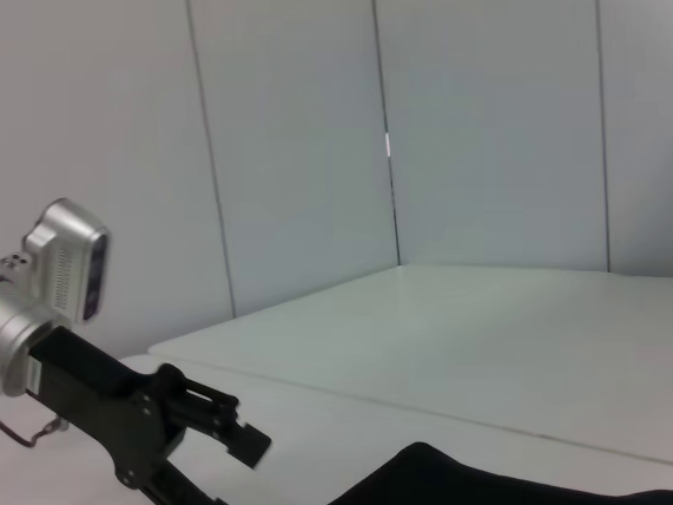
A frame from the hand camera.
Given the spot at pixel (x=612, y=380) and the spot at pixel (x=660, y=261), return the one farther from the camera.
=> spot at pixel (x=660, y=261)
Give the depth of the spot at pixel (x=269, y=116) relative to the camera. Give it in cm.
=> 113.2
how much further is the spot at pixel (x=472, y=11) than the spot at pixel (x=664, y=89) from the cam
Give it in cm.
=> 16.3
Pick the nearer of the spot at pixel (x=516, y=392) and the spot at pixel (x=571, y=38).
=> spot at pixel (x=516, y=392)
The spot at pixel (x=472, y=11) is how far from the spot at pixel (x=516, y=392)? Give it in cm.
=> 70.9
